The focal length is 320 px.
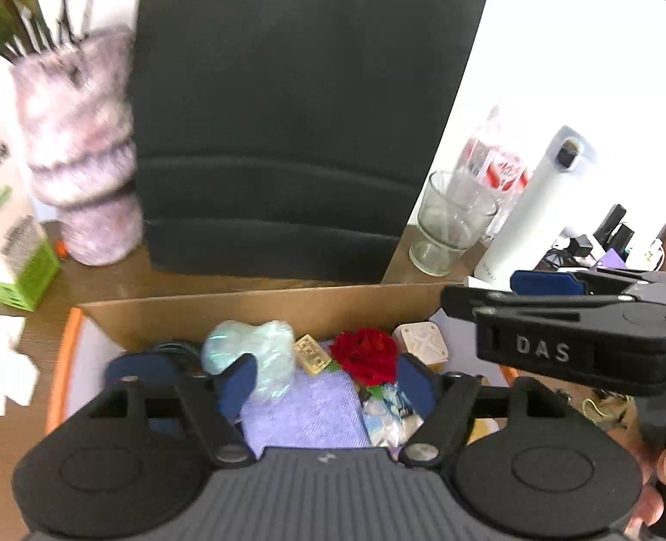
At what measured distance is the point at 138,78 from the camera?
0.17 m

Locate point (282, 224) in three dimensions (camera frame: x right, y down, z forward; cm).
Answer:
(-4.7, -4.2, 29.2)

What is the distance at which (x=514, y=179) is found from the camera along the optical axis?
0.35 meters

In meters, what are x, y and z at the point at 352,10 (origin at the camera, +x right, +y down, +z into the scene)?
(0.014, -0.179, 0.168)

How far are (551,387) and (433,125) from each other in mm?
310

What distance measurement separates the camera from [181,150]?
22.6 cm

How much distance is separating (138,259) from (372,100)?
0.28 metres

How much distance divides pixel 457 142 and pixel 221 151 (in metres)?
0.29

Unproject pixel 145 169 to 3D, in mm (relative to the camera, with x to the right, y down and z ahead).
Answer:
(-157, -86, 229)

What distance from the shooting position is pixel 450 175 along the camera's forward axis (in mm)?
368

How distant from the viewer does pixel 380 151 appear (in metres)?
0.25

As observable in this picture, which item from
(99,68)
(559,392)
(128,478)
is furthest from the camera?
(559,392)

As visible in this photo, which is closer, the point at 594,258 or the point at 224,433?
the point at 224,433

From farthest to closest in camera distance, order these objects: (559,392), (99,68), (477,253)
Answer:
(477,253), (559,392), (99,68)

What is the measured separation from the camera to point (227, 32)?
16.9 cm

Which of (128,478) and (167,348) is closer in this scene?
(128,478)

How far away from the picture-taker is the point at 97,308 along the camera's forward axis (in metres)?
0.19

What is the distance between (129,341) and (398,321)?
23.2 centimetres

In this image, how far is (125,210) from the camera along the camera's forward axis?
275 millimetres

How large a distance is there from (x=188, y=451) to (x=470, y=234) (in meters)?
0.34

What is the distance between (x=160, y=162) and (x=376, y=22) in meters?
0.20

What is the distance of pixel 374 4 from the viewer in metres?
0.17

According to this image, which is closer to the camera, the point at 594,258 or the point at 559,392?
the point at 559,392
